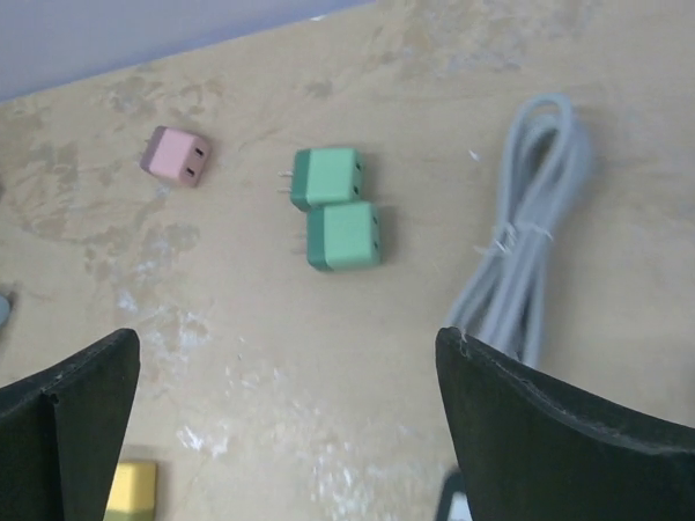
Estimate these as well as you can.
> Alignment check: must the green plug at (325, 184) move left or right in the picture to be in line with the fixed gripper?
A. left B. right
A
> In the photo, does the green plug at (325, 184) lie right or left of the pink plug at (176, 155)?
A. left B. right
B
